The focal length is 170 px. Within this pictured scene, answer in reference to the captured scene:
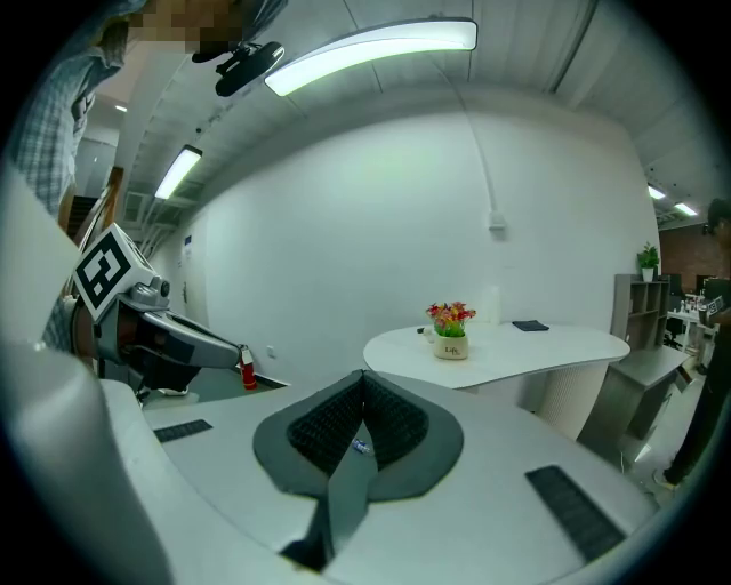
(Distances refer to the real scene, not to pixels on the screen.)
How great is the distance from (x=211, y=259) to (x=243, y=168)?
3.819ft

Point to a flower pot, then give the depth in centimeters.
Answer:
[450,341], 52.5 centimeters

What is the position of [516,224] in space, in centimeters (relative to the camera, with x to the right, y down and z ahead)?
(86.2, -37.0, 76.0)

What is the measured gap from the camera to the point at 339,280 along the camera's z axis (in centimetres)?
113.9

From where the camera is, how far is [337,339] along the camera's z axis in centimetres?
117.5

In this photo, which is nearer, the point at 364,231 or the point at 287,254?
the point at 364,231

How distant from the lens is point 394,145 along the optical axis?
956 millimetres

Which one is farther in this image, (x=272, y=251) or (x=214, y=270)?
(x=214, y=270)

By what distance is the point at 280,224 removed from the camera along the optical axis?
50.76 inches

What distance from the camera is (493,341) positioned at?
0.614 metres

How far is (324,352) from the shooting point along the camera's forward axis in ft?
4.008

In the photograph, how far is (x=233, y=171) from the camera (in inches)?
61.06

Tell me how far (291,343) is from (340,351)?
461 millimetres

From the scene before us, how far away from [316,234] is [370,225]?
1.318 ft

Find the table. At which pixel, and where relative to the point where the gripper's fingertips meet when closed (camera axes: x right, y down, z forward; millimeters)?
(514, 343), offset (615, 167, 451)

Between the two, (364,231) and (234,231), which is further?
(234,231)

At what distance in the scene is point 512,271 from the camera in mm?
789

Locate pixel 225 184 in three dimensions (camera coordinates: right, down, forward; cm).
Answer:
(-175.3, -131.7, 160.4)

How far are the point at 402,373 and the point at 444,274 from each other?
649mm
